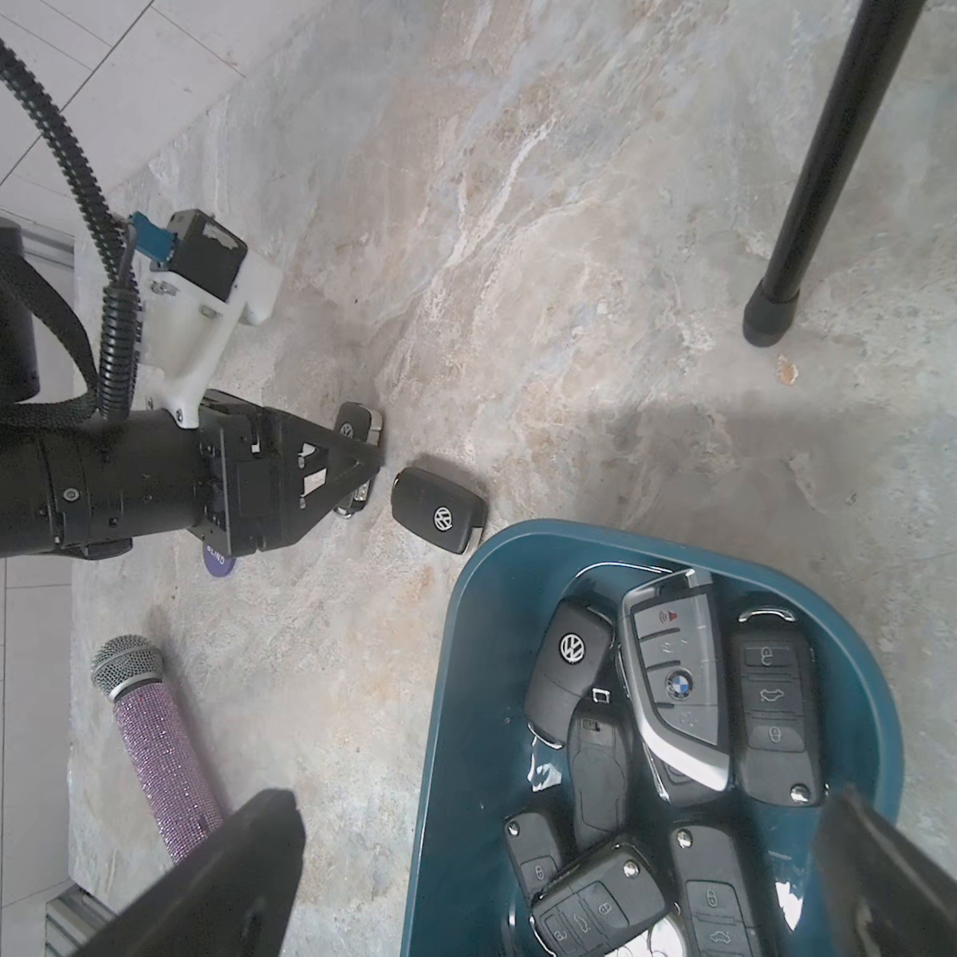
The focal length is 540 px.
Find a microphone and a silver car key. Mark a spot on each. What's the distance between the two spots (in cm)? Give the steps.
Microphone: pixel (125, 666), depth ≈ 47.5 cm
Silver car key: pixel (667, 623), depth ≈ 22.0 cm
Gap across the image ≈ 43.4 cm
Depth gap = 47.5 - 22.0 = 25.5 cm
Distance = sqrt(gap across the image^2 + depth gap^2) = sqrt(43.4^2 + 25.5^2) = 50.3 cm
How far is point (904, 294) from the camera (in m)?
0.204
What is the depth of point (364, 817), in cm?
35.8
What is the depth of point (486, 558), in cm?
22.3
